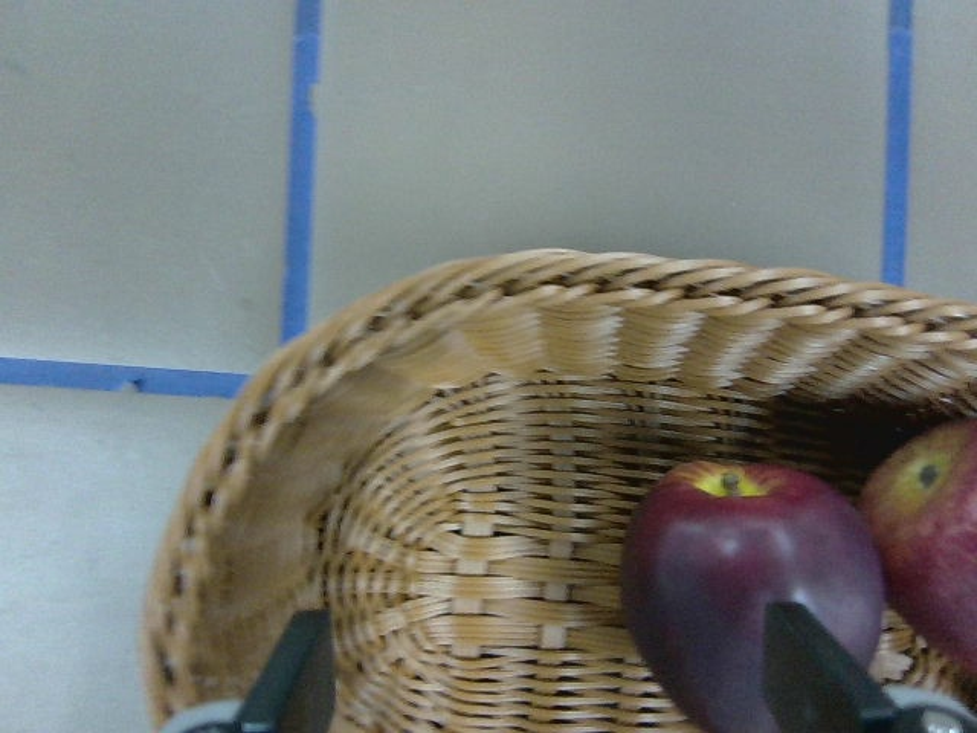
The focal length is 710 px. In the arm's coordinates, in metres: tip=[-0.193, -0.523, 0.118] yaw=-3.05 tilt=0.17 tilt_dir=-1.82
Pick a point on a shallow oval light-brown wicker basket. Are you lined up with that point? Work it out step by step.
Shallow oval light-brown wicker basket: pixel (432, 469)
Where the gripper would land: (510, 539)
Offset right in the picture ≈ -0.028 m
Offset up in the picture ≈ 0.027 m
Picture right, in the arm's axes = (cos(yaw), sin(yaw)) = (cos(-3.05), sin(-3.05)) = (-0.996, -0.091)
Picture up, in the arm's axes = (-sin(yaw), cos(yaw)) = (0.091, -0.996)
Move = offset right × picture right + offset up × picture up = -0.028 × (-0.996, -0.091) + 0.027 × (0.091, -0.996) = (0.030, -0.024) m
Goal = tip + move = (-0.193, -0.523) + (0.030, -0.024) = (-0.163, -0.547) m
Distance to move = √(0.030² + (-0.024)²) = 0.038 m
Lined up (within 0.02 m)? 0.038 ≥ 0.02, so no
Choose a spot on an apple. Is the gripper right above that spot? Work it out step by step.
Apple: pixel (724, 541)
Where the gripper would land: (510, 539)
Offset right in the picture ≈ 0.057 m
Offset up in the picture ≈ 0.009 m
Picture right, in the arm's axes = (cos(yaw), sin(yaw)) = (cos(-3.05), sin(-3.05)) = (-0.996, -0.091)
Picture up, in the arm's axes = (-sin(yaw), cos(yaw)) = (0.091, -0.996)
Move = offset right × picture right + offset up × picture up = 0.057 × (-0.996, -0.091) + 0.009 × (0.091, -0.996) = (-0.056, -0.014) m
Goal = tip + move = (-0.193, -0.523) + (-0.056, -0.014) = (-0.249, -0.537) m
Distance to move = √((-0.056)² + (-0.014)²) = 0.058 m
Lined up (within 0.02 m)? 0.058 ≥ 0.02, so no
